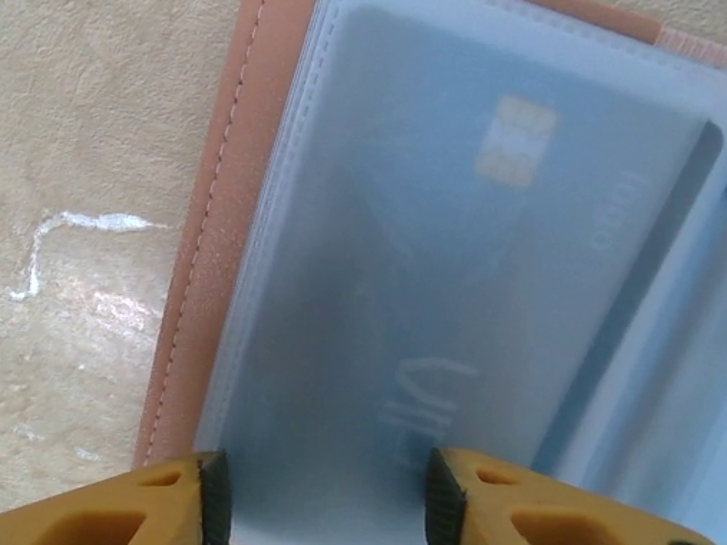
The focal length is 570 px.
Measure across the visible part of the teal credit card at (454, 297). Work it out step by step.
Real size ≈ 6.3 cm
Opposite edges: (252, 228), (629, 358)
Size in the image = √((629 − 252)² + (358 − 228)²) = 399 px
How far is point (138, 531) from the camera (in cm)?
6.6
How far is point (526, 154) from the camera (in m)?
0.08
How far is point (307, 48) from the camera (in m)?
0.08
